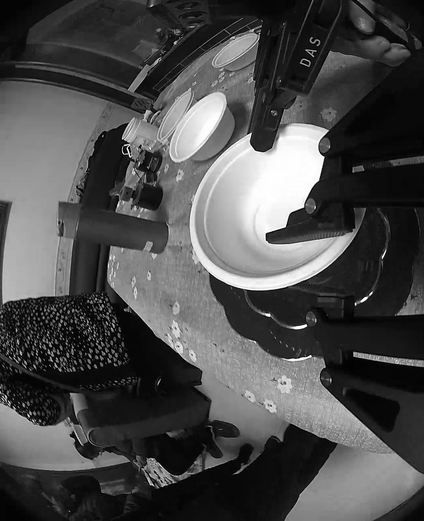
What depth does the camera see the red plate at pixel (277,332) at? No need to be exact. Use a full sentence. Along the camera's viewing axis, the red plate at pixel (277,332) is 16 cm out.
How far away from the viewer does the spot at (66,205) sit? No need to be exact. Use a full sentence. In this image, the depth of the spot at (66,205) is roughly 26 cm.
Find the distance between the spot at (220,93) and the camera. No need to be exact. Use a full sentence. The estimated depth of the spot at (220,93) from the camera is 25 cm.
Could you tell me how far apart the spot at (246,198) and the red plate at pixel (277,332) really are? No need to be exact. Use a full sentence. Taking depth into account, the spot at (246,198) and the red plate at pixel (277,332) are 12 cm apart.
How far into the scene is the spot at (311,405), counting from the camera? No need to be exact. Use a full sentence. The spot at (311,405) sits 15 cm from the camera.
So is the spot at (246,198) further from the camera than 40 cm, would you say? No
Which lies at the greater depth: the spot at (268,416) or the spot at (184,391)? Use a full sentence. Of the pair the spot at (268,416) and the spot at (184,391), the one farther out is the spot at (184,391).
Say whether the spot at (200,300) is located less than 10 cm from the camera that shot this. No
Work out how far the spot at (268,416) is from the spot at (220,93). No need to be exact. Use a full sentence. A string stretched from the spot at (268,416) to the spot at (220,93) would measure 140 cm.
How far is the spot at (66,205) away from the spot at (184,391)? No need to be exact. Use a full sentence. In the real scene, the spot at (66,205) and the spot at (184,391) are separated by 145 cm, point to point.
